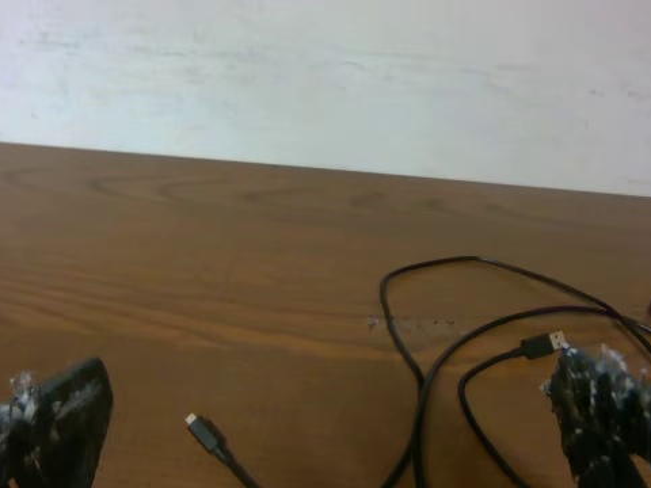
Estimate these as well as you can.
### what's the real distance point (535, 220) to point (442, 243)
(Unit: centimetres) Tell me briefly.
Roughly 13.7 centimeters.

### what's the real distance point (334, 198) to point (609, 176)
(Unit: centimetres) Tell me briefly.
About 36.9 centimeters.

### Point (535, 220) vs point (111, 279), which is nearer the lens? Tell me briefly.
Point (111, 279) is nearer.

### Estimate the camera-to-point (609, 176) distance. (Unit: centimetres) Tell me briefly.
About 58.2 centimeters from the camera.

